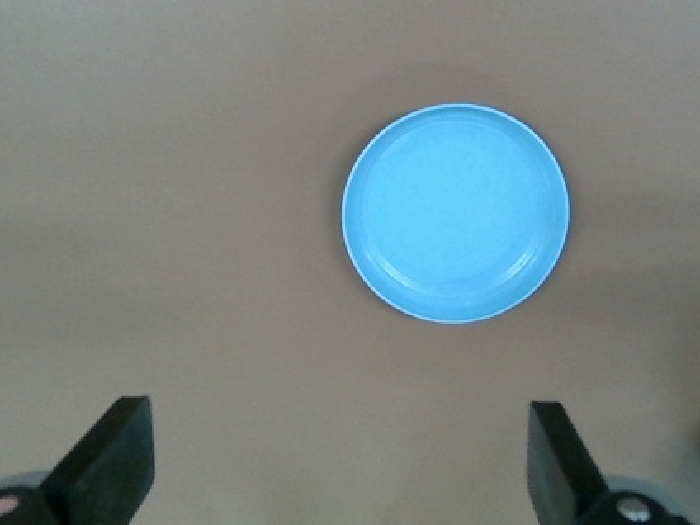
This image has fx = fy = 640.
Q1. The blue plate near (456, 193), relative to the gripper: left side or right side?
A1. right

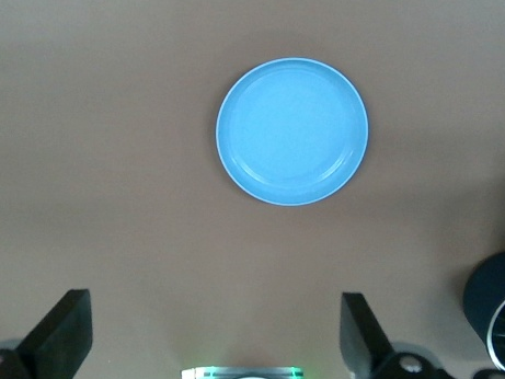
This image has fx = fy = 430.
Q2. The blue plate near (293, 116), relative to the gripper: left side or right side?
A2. right

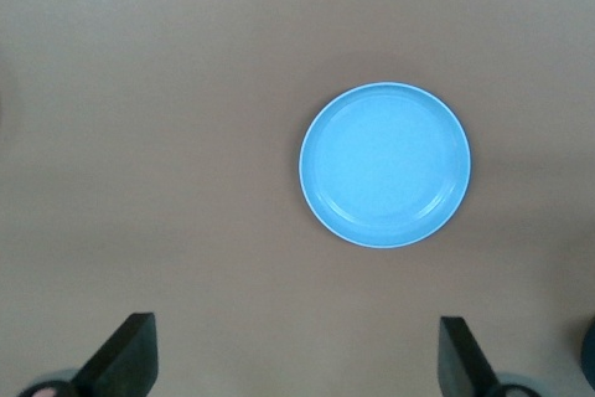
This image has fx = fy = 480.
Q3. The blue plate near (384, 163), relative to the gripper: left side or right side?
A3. right

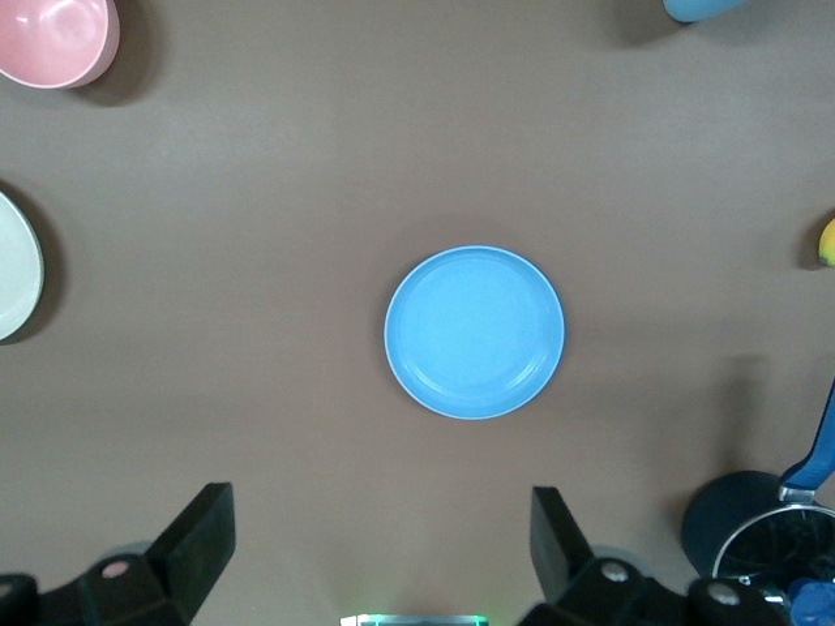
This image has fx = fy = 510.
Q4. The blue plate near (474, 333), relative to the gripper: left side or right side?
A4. right

